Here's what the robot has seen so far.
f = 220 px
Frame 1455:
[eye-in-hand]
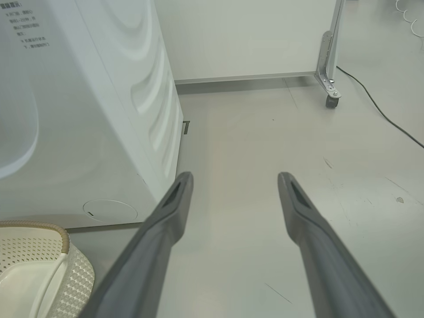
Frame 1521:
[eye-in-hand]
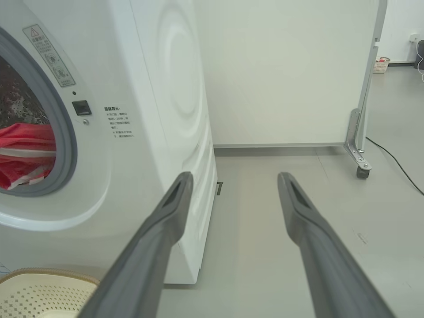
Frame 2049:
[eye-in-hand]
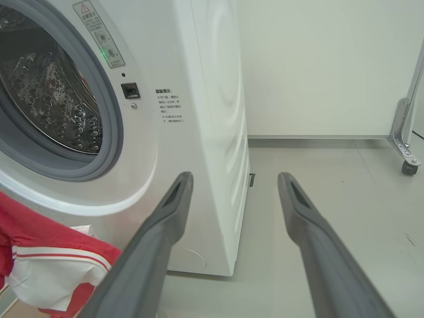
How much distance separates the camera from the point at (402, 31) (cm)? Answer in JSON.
{"answer_cm": 66}
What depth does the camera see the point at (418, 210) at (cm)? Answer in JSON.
{"answer_cm": 60}
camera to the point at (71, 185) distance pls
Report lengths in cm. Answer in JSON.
{"answer_cm": 46}
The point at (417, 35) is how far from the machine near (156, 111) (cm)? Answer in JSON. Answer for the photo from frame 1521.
{"answer_cm": 355}
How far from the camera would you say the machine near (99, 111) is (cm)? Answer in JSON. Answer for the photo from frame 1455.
{"answer_cm": 31}
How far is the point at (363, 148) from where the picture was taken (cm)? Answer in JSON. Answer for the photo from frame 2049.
{"answer_cm": 91}
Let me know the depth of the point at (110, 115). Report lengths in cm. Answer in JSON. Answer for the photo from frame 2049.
{"answer_cm": 34}
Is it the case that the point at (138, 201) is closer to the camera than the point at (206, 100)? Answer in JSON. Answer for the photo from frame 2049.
{"answer": false}
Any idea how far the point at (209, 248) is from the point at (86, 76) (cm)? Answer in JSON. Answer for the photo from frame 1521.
{"answer_cm": 53}
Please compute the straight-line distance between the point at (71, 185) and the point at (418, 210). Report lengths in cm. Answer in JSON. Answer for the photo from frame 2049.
{"answer_cm": 93}
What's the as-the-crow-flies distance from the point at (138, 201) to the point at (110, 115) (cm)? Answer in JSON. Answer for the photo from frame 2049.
{"answer_cm": 16}
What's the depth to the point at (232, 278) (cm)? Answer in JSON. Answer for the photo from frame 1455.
{"answer_cm": 44}
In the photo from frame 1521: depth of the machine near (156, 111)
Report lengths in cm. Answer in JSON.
{"answer_cm": 35}
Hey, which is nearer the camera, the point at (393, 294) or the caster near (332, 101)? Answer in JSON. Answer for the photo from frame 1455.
{"answer": "point at (393, 294)"}
